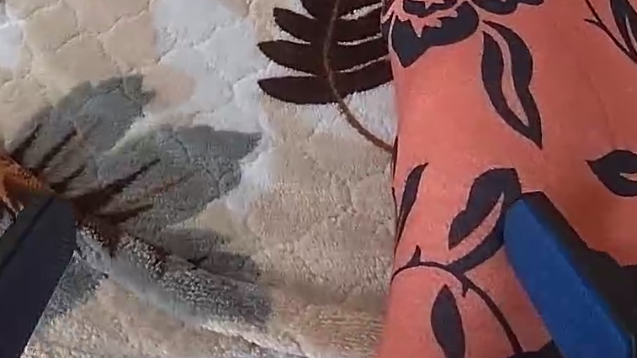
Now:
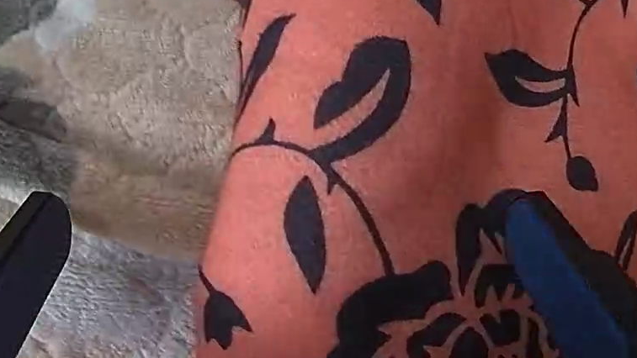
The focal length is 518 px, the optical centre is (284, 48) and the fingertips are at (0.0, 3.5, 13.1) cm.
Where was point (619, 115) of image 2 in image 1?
out of view
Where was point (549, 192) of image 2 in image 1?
out of view
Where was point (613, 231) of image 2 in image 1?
out of view
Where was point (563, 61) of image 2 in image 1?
out of view
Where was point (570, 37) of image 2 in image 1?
out of view
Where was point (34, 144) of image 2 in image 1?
[235, 287]
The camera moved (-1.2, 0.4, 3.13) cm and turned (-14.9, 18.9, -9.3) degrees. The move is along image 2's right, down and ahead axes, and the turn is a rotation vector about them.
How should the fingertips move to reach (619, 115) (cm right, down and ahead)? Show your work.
Match in image 1: out of view, so can't triangulate
Depth by eye ≈ 12.9 cm
Right of the camera ≈ 9.9 cm
Down from the camera ≈ 2.0 cm
From the fingertips = (right, down, depth) − fingertips = (9.9, 2.0, 12.9) − (0.0, 3.5, 13.1) = (9.9, -1.5, -0.2) cm
Between the fingers? no
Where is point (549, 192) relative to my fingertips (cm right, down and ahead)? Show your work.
Match in image 1: out of view, so can't triangulate
Depth by eye ≈ 11.2 cm
Right of the camera ≈ 6.5 cm
Down from the camera ≈ 3.5 cm
From the fingertips = (right, down, depth) − fingertips = (6.5, 3.5, 11.2) − (0.0, 3.5, 13.1) = (6.5, 0.0, -1.9) cm
Between the fingers? no
